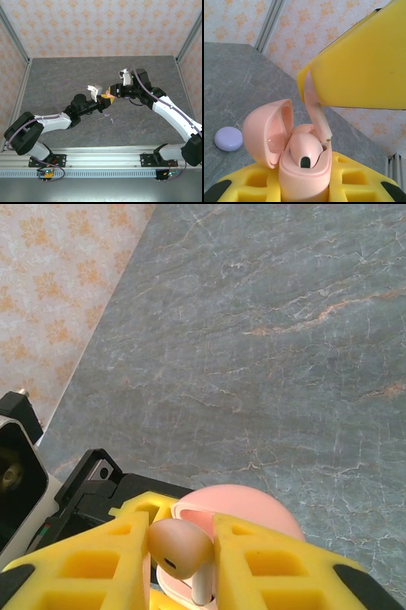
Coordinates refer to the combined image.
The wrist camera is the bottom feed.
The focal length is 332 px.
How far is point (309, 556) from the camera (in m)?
0.07
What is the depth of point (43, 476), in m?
0.13
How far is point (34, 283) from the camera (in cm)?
64.3
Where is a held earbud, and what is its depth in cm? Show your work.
Position in the image: (177, 547)
Endpoints: (168, 574), (208, 536)
Apparent size = sqrt((208 - 168)**2 + (574 - 536)**2) = 55 px
Actual size ~ 1.5 cm
Distance = focal length * actual size / apparent size = 332 * 1.5 / 55 = 9.1 cm
